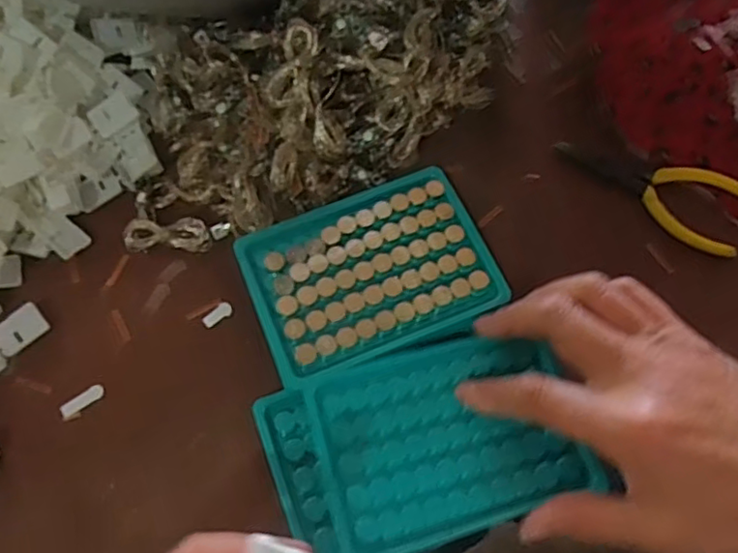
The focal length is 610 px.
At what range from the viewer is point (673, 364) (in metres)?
0.262

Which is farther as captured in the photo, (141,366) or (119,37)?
(119,37)

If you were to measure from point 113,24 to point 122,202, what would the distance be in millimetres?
128

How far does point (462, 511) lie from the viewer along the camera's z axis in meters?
0.297

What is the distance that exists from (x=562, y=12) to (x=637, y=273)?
8.16 inches

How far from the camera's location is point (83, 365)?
13.50 inches

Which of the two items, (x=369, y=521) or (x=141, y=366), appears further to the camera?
(x=141, y=366)

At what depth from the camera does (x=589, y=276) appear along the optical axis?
0.943ft

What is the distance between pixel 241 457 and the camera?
330 millimetres

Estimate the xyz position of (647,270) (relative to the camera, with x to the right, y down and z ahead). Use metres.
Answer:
(0.170, -0.004, 0.374)

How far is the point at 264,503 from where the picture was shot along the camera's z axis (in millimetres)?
324

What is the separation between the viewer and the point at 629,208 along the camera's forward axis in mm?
386

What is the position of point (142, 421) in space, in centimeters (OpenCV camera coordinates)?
(-12.4, 7.9, 33.3)

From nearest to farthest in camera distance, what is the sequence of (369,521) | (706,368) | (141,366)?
(706,368)
(369,521)
(141,366)

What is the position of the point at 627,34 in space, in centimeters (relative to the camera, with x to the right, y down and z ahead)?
(18.0, -16.9, 42.7)

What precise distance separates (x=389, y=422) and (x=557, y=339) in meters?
0.095

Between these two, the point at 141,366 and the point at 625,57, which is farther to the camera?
the point at 625,57

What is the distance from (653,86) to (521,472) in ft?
0.892

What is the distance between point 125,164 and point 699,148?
1.203ft

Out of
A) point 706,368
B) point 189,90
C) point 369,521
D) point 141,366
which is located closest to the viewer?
point 706,368

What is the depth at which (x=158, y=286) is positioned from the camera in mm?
364

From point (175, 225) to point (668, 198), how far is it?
0.306 m

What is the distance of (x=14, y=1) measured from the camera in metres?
0.372
